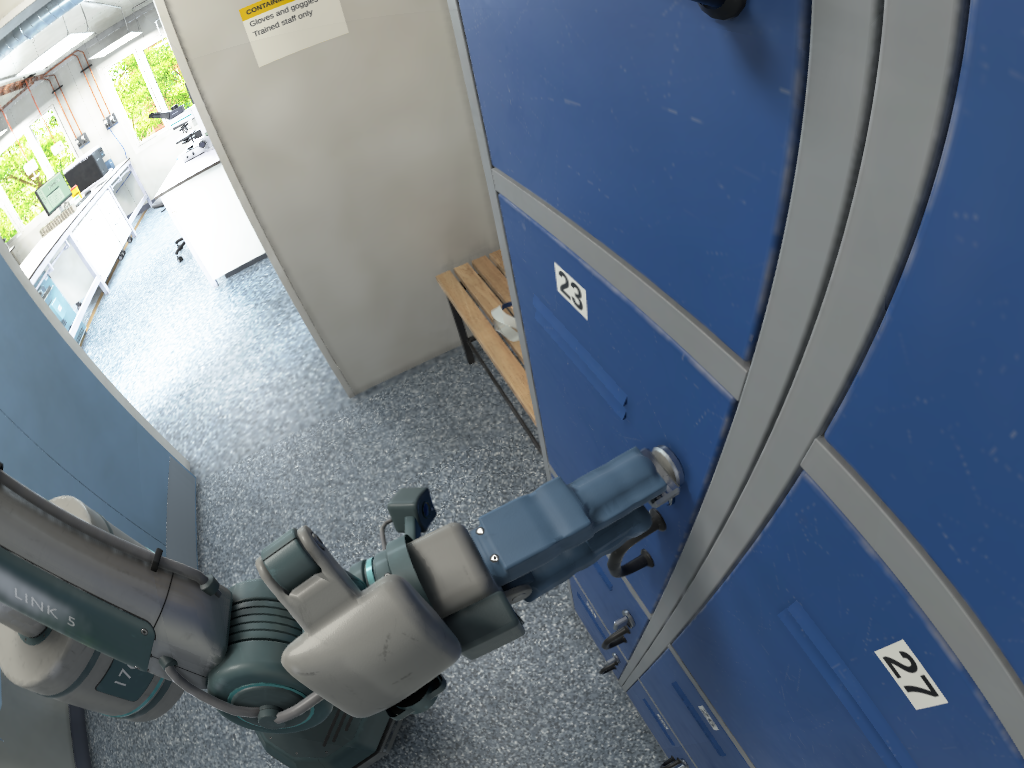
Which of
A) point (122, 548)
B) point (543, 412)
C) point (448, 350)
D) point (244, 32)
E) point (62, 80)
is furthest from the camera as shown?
point (62, 80)

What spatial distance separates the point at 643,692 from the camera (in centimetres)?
82.8

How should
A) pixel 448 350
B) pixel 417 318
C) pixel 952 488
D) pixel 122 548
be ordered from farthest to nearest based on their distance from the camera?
pixel 448 350 > pixel 417 318 > pixel 122 548 > pixel 952 488

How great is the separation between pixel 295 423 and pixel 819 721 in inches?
87.94

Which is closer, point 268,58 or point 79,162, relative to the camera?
point 268,58

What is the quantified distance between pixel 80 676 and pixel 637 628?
32.12 inches

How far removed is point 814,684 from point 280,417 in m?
2.32

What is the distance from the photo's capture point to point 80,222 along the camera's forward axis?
11.270 feet

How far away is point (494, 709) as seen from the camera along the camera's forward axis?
120.0cm

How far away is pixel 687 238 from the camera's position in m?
0.18

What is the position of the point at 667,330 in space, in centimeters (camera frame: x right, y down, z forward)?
(7.7, -2.7, 22.9)

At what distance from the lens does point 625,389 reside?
31.0 centimetres

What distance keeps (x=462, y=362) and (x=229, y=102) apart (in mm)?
1452

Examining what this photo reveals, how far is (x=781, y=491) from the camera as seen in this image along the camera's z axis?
19.0 centimetres

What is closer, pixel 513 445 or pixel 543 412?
pixel 543 412

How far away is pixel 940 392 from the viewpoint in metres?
0.10

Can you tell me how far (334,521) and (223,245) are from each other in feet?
7.99

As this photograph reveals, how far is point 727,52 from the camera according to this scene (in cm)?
11.1

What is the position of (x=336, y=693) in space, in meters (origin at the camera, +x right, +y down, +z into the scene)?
(-0.074, 0.131, 0.164)

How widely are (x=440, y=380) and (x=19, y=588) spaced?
78.18 inches

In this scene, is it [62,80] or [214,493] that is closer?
[214,493]

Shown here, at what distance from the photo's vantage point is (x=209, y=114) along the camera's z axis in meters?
1.12

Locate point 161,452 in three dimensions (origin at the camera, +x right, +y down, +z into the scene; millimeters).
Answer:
(-1558, 304, 1719)
